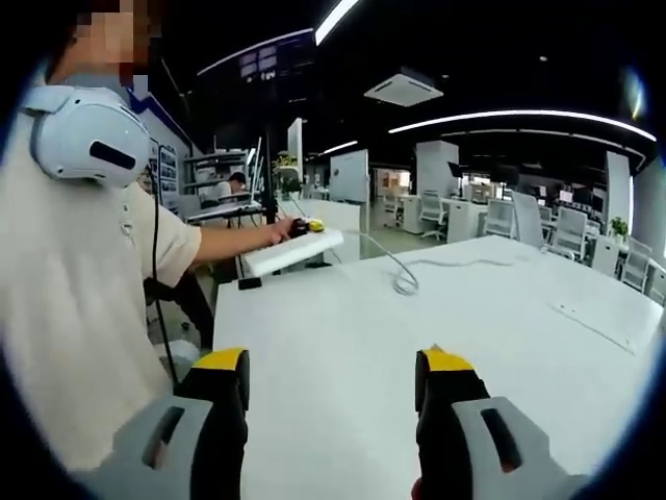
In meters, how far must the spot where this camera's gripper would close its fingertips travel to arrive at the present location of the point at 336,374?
0.120

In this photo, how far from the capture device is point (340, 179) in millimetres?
2741

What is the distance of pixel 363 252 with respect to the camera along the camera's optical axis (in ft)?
8.251

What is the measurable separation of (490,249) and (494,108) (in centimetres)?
402.4

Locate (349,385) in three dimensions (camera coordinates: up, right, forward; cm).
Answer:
(-13.9, 1.8, 20.1)

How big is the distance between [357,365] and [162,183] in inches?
145.78

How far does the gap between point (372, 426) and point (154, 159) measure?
3.502 meters

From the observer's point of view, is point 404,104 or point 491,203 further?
point 404,104

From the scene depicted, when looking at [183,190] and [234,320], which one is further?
[183,190]

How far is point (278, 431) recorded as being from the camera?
143mm

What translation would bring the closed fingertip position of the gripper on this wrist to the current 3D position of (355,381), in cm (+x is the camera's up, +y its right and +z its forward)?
(-8.2, 1.4, 7.9)

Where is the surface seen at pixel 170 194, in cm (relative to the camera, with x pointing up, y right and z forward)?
(101.4, -276.1, 289.1)

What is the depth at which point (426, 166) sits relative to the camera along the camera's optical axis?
5.403 metres

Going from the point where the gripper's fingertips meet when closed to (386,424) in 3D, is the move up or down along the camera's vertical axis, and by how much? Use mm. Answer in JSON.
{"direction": "down", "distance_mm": 100}

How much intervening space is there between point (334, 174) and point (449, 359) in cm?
302.9

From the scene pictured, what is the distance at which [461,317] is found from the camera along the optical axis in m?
0.305

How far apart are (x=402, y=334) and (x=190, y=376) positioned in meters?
0.270

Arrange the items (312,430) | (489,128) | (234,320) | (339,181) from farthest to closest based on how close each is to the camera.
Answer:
(489,128) → (339,181) → (234,320) → (312,430)

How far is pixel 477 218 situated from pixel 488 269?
3360 millimetres

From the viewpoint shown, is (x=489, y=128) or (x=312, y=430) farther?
(x=489, y=128)

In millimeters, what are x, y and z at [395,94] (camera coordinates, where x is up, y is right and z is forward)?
(2444, 976, 2607)

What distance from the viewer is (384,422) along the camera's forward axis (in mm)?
153

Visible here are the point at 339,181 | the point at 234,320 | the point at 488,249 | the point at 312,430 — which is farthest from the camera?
the point at 339,181

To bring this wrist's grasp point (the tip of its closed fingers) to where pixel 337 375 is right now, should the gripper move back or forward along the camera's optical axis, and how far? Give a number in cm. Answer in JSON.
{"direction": "forward", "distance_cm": 8.8}

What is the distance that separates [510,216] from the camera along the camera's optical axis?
7.779 ft

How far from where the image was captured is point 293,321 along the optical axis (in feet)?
1.049

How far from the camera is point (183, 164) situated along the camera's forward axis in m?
3.646
